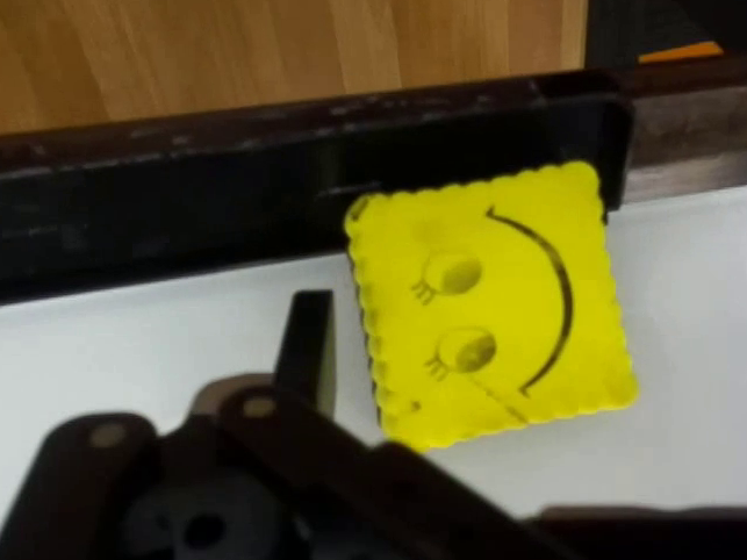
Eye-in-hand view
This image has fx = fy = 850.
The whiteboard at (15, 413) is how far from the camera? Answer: 18 centimeters
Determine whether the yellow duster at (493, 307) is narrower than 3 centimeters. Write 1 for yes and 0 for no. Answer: 0
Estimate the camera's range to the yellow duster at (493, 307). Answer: 17 centimeters
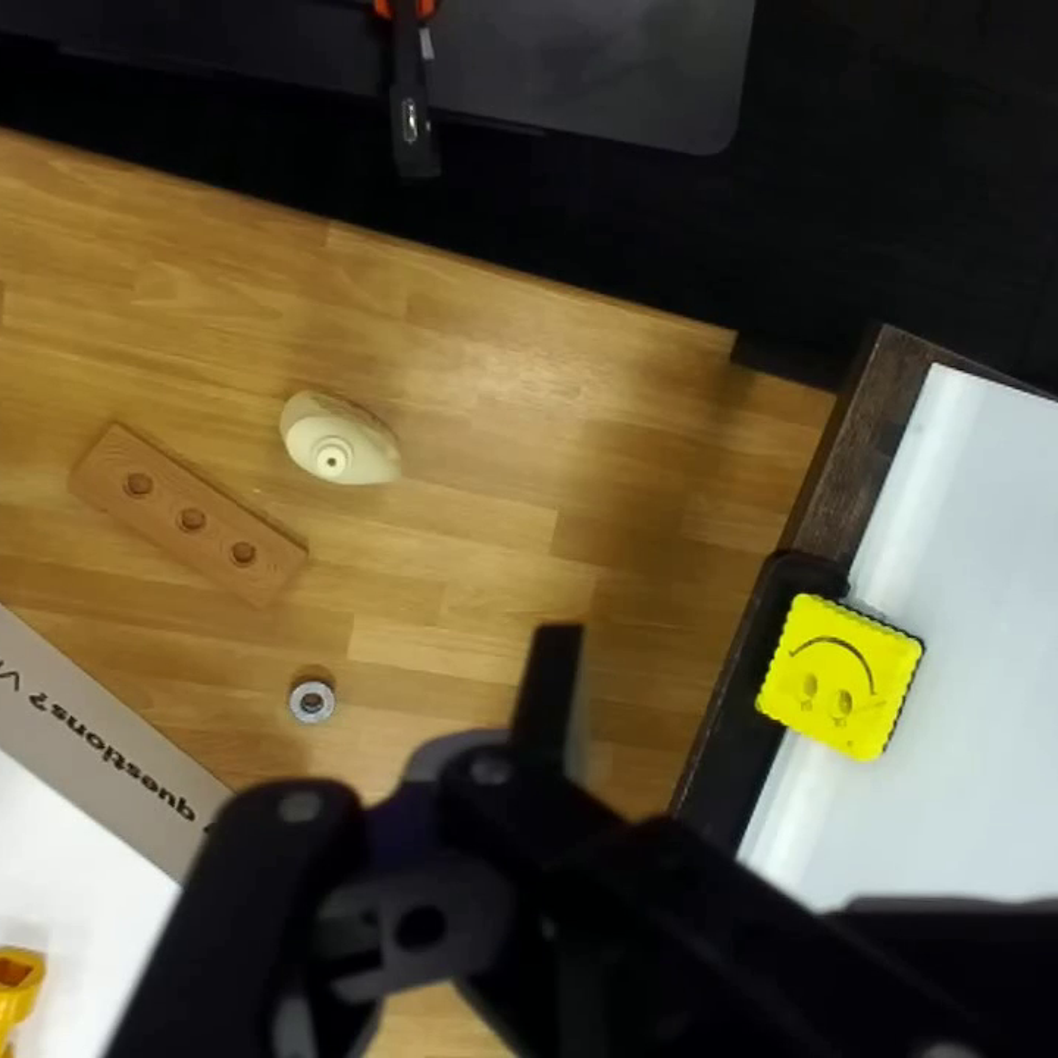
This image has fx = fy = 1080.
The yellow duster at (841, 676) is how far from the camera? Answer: 41 centimeters
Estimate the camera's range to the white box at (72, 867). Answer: 49 centimeters
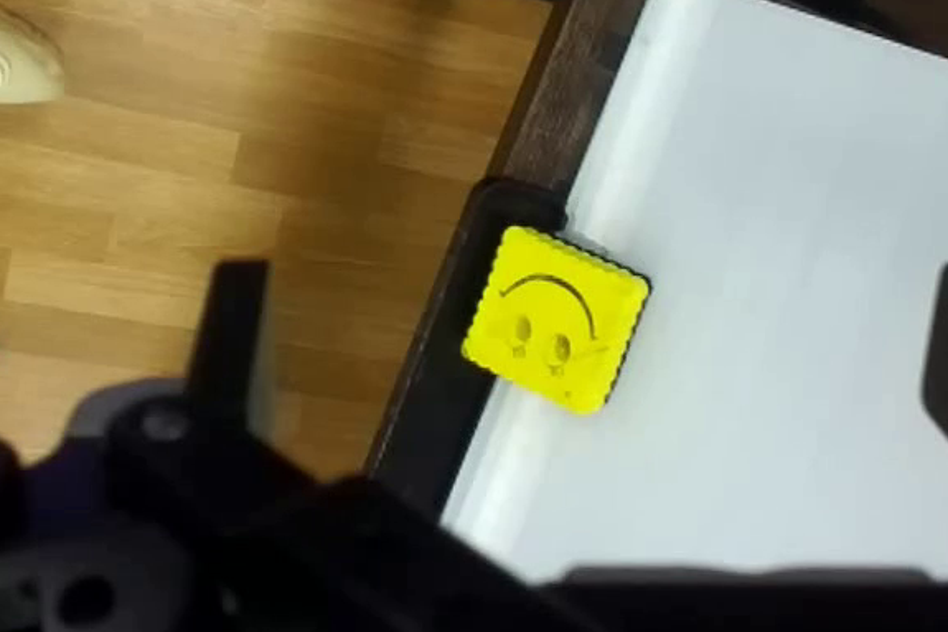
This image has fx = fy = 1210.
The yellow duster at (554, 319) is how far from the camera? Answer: 41 centimeters
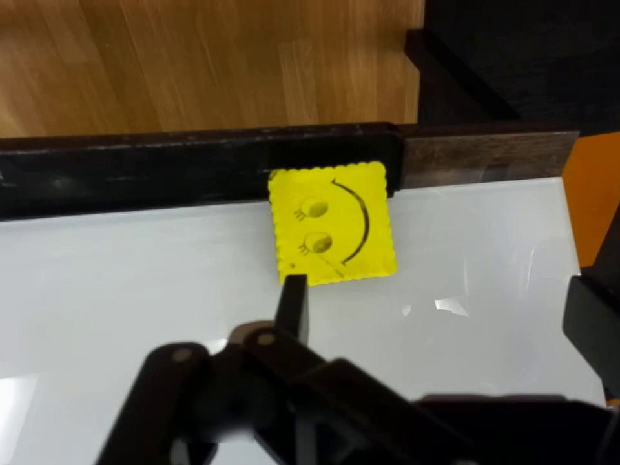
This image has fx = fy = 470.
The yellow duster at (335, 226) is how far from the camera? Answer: 20 centimeters
